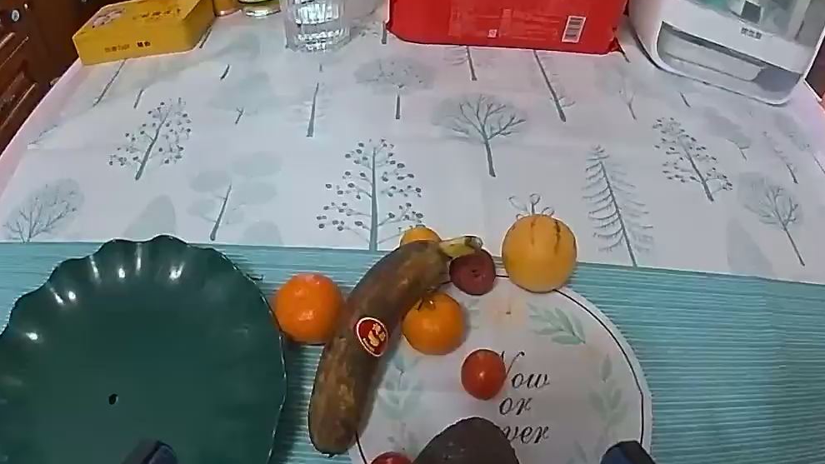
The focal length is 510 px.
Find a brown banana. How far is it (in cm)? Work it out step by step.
Location: (416, 269)
Endpoints: (309, 433), (434, 241)
Span in the image = sqrt((434 - 309)^2 + (433 - 241)^2) = 229 px
Physical span: about 13.7 cm
Distance = focal length * physical span / span in the image = 510 * 13.7 / 229 = 30.5 cm
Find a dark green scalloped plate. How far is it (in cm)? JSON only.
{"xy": [157, 341], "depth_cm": 33.1}
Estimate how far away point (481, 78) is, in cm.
51.3
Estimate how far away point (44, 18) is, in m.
1.244
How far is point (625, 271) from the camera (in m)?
0.371
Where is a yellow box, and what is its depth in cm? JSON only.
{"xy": [170, 21], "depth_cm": 53.0}
